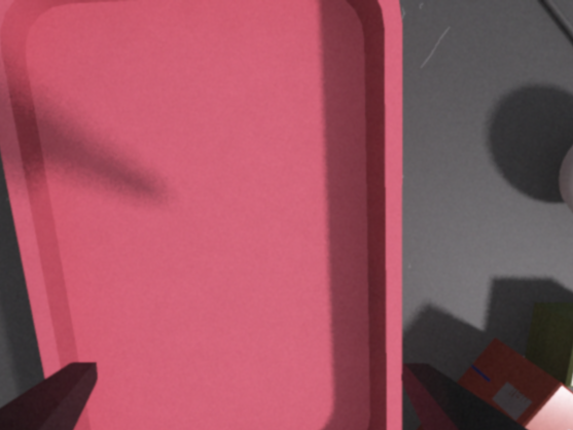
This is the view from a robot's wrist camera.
Could you work out how far sideways the hand needs to shift to line up with the cube @ column 557, row 341, in centimetres? Answer: right by 12.8
How far forward of the tool tip is the tray @ column 211, row 234, along the tool axis, in centimetres? Just the number. Answer: 7.2
Report the distance the point at column 105, row 90 lies ahead of the fingertips along the gripper's heading. Answer in centimetres. Just the number. Answer: 7.0
Gripper pointing at the tray @ column 211, row 234 with under 1.4 cm of offset from its axis? Reply YES or NO. Answer: NO
